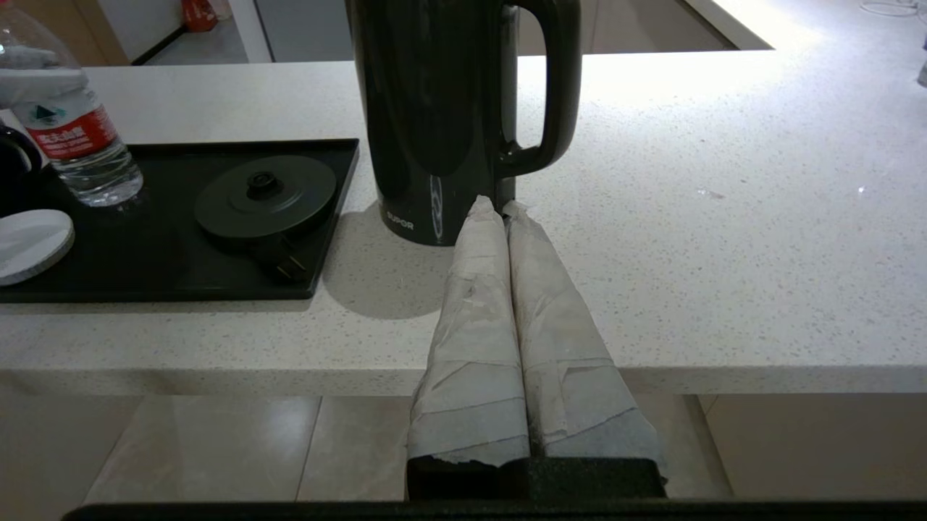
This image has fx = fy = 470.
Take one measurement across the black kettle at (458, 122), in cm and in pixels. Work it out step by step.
True size: about 16.2 cm
Edges: (366, 122), (575, 122)
Size in pixels = 575 - 366 = 209 px
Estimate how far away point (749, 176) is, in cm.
48.8
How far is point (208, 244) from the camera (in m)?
0.437
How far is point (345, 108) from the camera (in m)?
0.613
